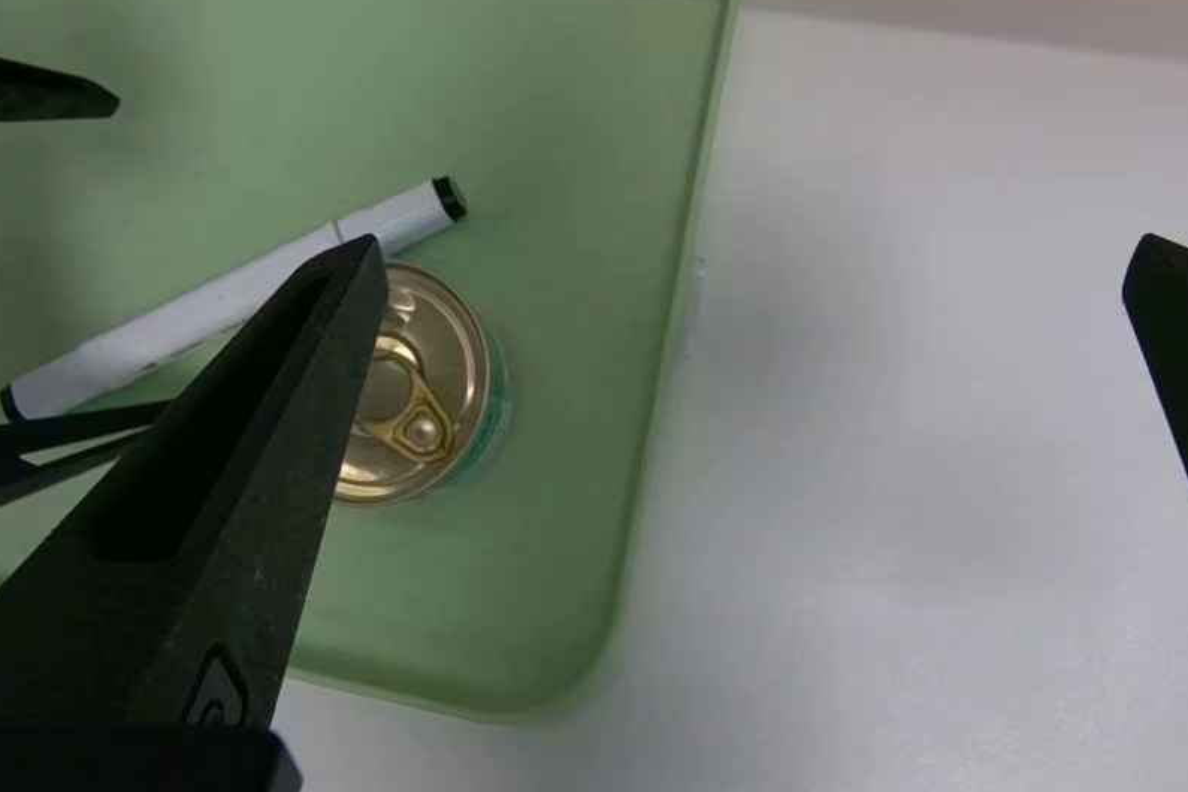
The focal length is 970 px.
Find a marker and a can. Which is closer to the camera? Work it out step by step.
Marker: pixel (212, 308), depth ≈ 29.2 cm
Can: pixel (438, 405), depth ≈ 25.8 cm
Depths: 25.8 < 29.2
Answer: can
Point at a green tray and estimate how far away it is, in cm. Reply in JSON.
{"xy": [378, 9], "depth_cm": 32.4}
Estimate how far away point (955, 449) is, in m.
0.278
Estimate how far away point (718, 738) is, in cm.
26.7
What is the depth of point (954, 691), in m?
0.264
